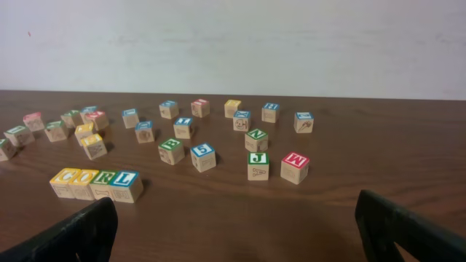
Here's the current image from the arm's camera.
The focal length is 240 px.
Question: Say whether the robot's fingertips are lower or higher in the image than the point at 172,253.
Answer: Higher.

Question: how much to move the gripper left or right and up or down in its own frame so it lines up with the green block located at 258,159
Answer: Right by 3.8 centimeters / down by 11.0 centimeters.

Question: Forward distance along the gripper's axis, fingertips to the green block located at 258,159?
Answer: Approx. 22.4 centimeters.

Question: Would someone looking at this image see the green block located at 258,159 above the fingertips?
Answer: Yes.

